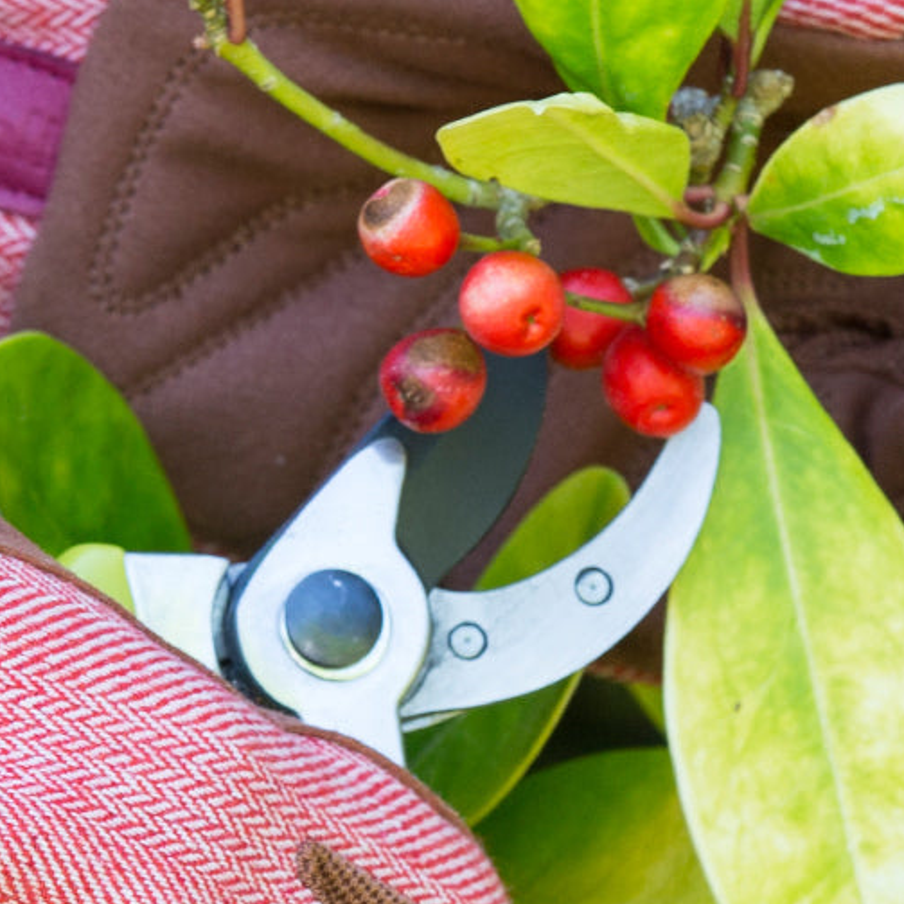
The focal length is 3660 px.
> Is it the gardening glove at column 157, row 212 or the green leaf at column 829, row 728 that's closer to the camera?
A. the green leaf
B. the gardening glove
A
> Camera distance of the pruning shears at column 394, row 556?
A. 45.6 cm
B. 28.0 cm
A
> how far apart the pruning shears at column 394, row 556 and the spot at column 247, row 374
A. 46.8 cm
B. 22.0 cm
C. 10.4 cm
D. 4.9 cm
D
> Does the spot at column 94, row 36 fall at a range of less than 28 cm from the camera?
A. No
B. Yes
A
